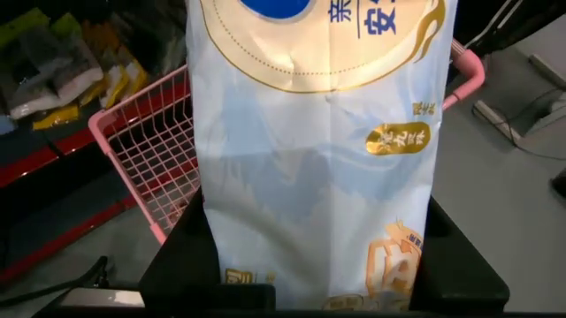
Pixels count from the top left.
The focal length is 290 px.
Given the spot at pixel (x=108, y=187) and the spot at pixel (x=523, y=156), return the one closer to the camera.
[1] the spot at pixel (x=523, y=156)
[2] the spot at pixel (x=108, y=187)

2

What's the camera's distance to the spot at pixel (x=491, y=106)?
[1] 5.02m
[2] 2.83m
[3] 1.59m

3

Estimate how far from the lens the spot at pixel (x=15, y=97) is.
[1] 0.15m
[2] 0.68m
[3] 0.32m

2

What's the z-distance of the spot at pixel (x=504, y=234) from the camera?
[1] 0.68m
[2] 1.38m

2

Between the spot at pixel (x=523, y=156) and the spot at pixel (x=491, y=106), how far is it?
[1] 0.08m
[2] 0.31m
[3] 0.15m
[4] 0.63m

2

